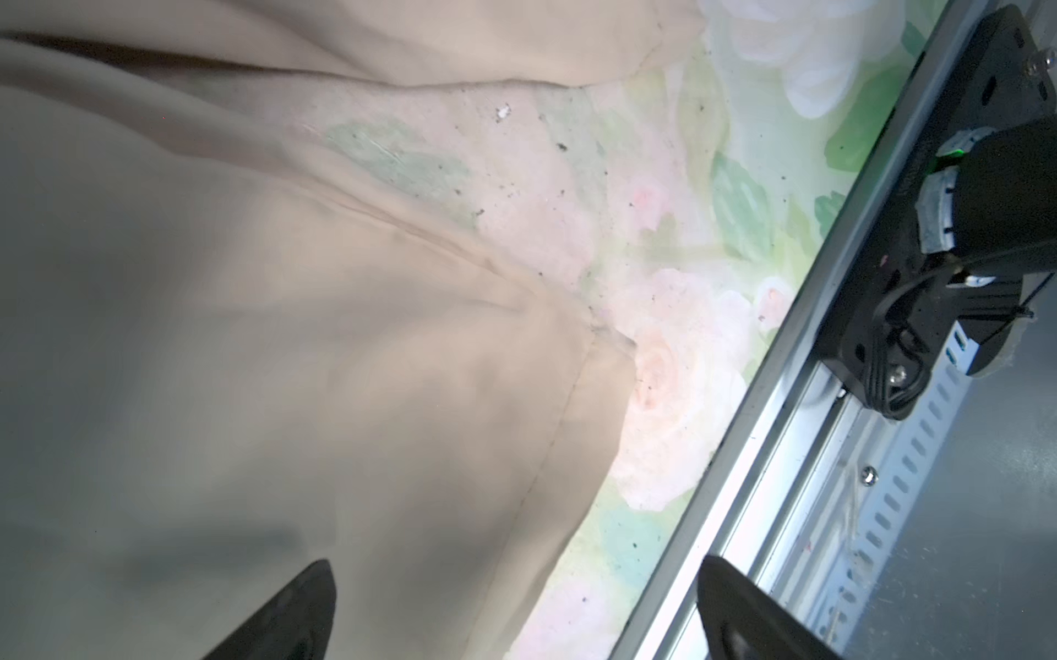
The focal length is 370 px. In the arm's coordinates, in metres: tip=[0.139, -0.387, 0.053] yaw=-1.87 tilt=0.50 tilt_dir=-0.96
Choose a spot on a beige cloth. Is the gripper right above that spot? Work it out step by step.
Beige cloth: pixel (402, 42)
Going straight down, the gripper lands at: (476, 503)
Gap right in the image ≈ -0.023 m
Gap up in the image ≈ 0.134 m
Image right, in the arm's axes = (cos(yaw), sin(yaw)) = (cos(-1.87), sin(-1.87)) = (-0.295, -0.956)
Image up, in the arm's axes = (-sin(yaw), cos(yaw)) = (0.956, -0.295)
Move = gap right * image right + gap up * image up = -0.023 * (-0.295, -0.956) + 0.134 * (0.956, -0.295) = (0.135, -0.018) m
Goal = tip + move = (0.139, -0.387) + (0.135, -0.018) = (0.274, -0.405) m
Length of the move = sqrt(0.135^2 + (-0.018)^2) = 0.136 m
Lined up (within 0.02 m)? 0.136 >= 0.02, so no
